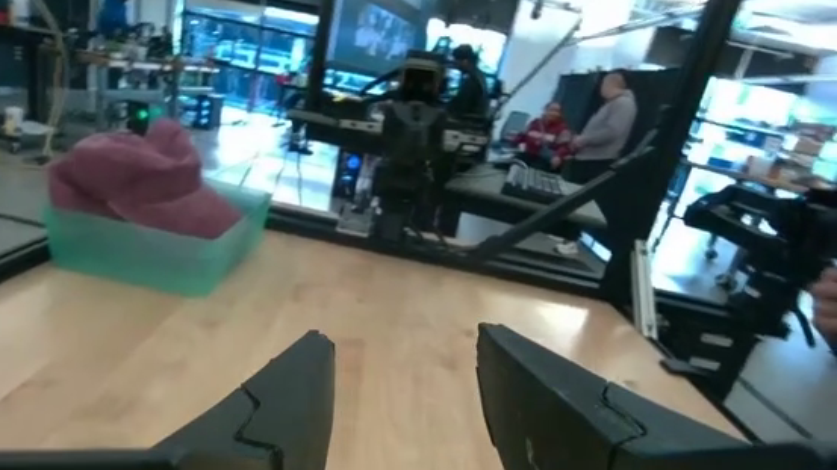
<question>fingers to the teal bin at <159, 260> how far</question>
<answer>roughly 438 mm</answer>
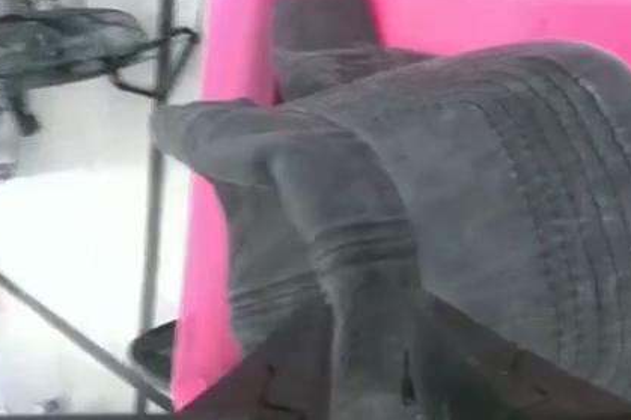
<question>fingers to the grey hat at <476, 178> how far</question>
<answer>roughly 53 mm</answer>
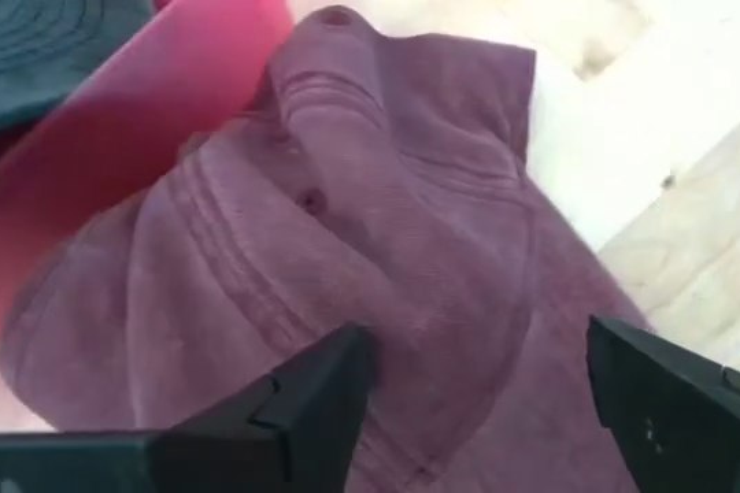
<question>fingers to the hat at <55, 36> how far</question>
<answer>roughly 150 mm</answer>
